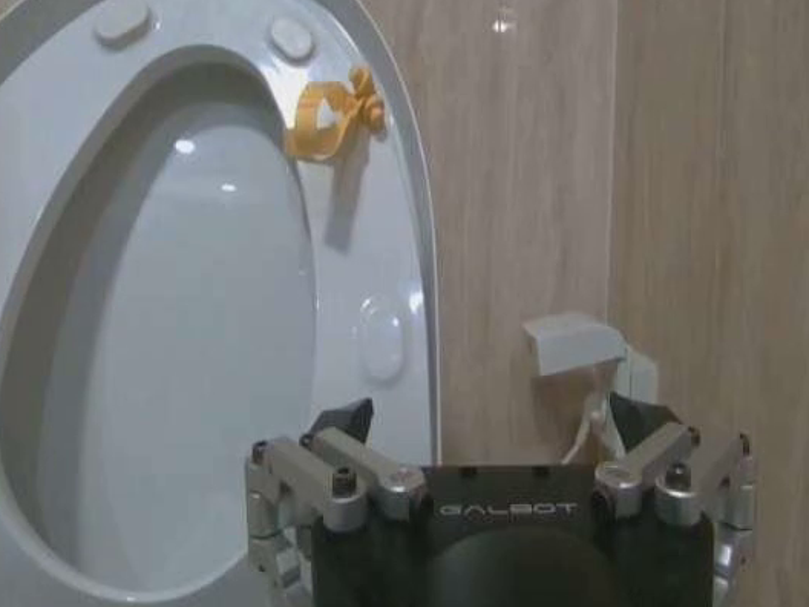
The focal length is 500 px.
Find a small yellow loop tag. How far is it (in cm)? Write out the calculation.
Position in the image: (308, 141)
Endpoints: (286, 132), (382, 99)
Size in pixels = √((382 - 286)² + (132 - 99)²) = 102 px
Physical size ≈ 7.1 cm
Depth = focal length × physical size / size in pixels = 500 × 7.1 / 102 = 34.8 cm
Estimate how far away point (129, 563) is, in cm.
34.6
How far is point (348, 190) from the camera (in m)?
0.377
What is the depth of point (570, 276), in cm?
69.9
